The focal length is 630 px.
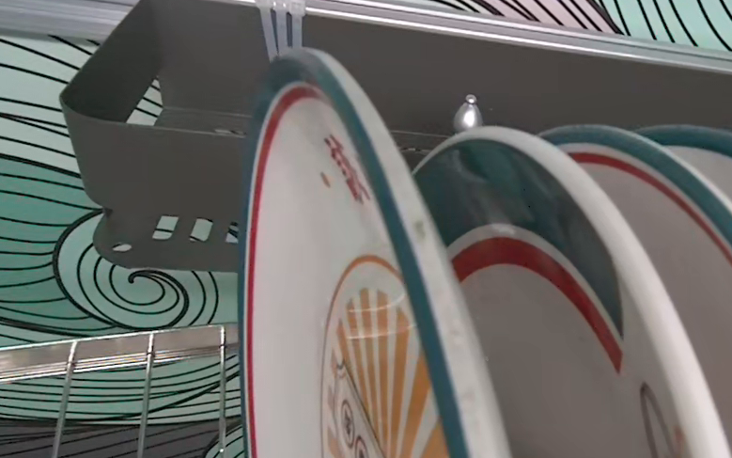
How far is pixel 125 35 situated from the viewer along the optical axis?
0.318 metres

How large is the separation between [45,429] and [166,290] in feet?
0.564

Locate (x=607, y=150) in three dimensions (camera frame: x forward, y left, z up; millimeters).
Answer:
(122, -49, 15)

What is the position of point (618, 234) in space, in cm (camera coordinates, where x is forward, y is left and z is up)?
(8.5, -3.6, -0.1)

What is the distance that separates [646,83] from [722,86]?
47mm

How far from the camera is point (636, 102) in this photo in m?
0.351

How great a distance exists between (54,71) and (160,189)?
18.8cm

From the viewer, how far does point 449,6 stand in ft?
1.233

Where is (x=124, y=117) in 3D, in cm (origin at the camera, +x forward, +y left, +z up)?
(31.3, 9.6, 4.3)

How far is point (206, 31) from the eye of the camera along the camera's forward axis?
35.5 centimetres

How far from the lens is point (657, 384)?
2.89 inches

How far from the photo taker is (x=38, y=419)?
0.574 m

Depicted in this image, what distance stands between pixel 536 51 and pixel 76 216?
1.020 feet

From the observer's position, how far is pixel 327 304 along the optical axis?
17.6cm

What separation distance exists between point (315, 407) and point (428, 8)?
0.837ft

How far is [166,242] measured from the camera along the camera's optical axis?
0.928ft

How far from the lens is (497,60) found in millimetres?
349
